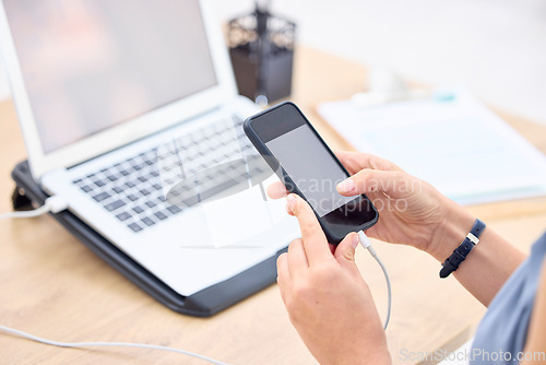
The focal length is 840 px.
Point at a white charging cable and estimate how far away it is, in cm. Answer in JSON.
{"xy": [374, 255], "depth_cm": 82.2}
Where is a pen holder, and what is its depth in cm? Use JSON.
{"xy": [262, 55], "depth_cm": 113.8}
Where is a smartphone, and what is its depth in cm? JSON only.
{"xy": [309, 168], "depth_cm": 81.8}
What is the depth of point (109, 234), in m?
0.857
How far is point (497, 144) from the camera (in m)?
1.074
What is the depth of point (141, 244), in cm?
85.5
